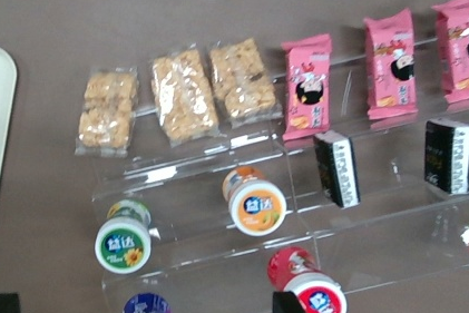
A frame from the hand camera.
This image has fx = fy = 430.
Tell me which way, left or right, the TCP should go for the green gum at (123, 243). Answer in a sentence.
To grasp the green gum at (123, 243), the jaws have to slide left.
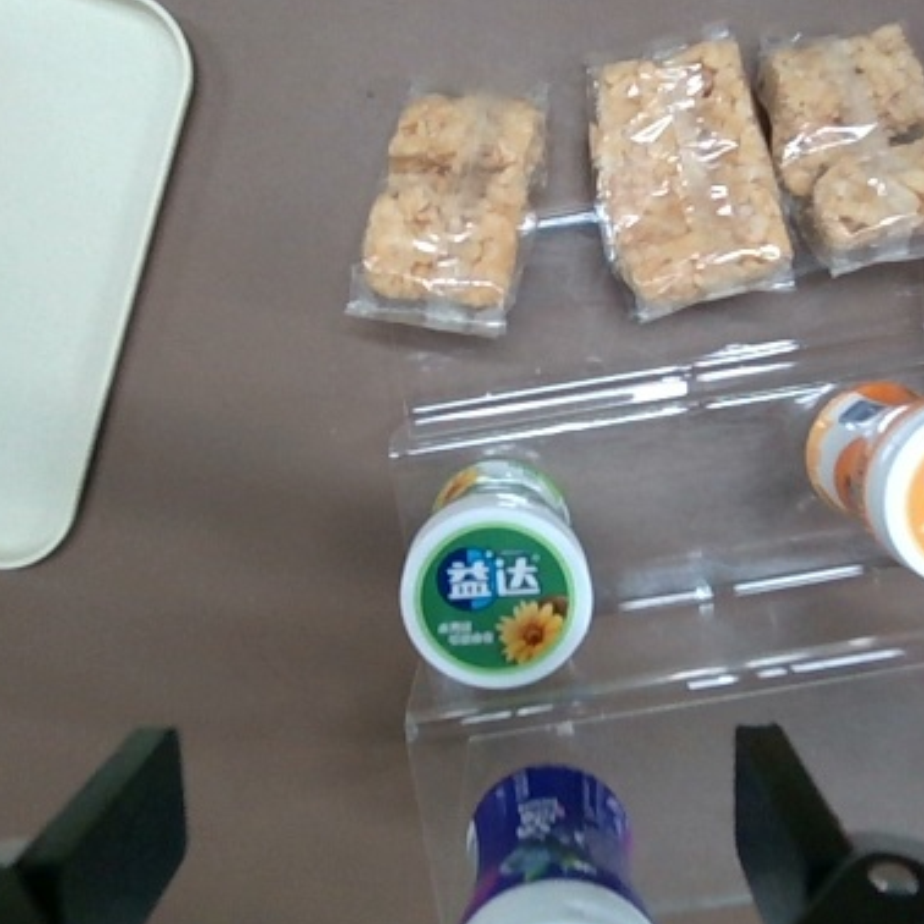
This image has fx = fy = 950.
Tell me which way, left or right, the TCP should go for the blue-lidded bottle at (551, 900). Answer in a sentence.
To grasp the blue-lidded bottle at (551, 900), the jaws have to slide right.
